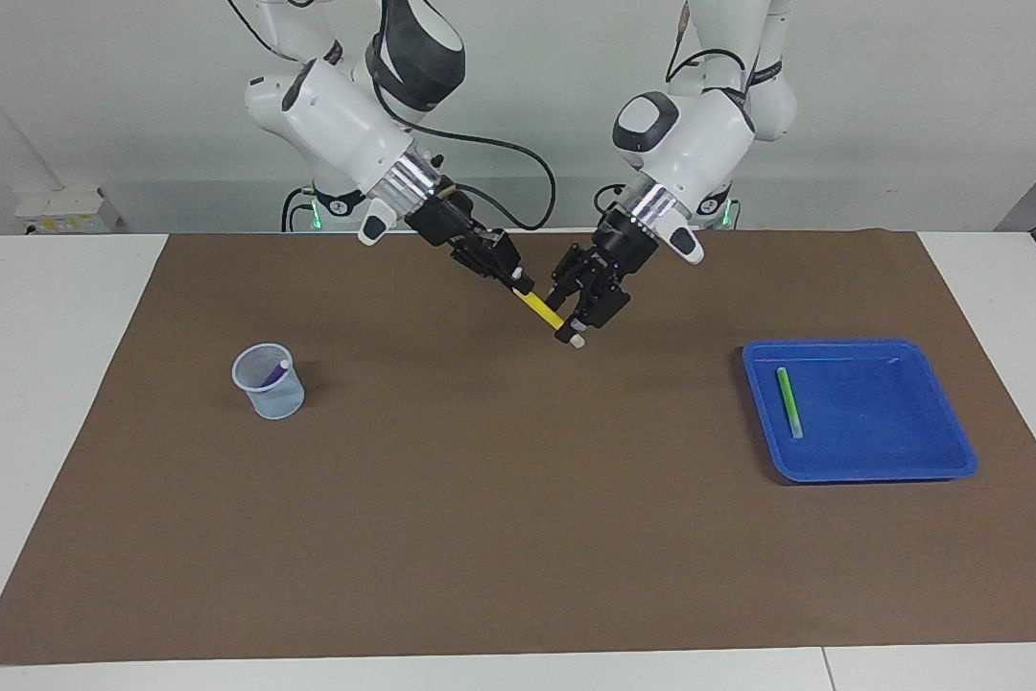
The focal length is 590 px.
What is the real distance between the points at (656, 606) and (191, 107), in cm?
174.2
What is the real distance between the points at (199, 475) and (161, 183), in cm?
133.5
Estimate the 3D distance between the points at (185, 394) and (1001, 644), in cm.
129.1
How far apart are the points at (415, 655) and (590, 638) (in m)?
0.234
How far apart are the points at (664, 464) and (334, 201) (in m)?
0.871
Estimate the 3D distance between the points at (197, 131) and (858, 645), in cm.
196.8
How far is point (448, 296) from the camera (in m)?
1.139
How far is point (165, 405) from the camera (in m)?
0.991
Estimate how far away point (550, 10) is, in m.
1.486
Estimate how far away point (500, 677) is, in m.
0.768
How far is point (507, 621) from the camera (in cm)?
80.8
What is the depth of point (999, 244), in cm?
126.4
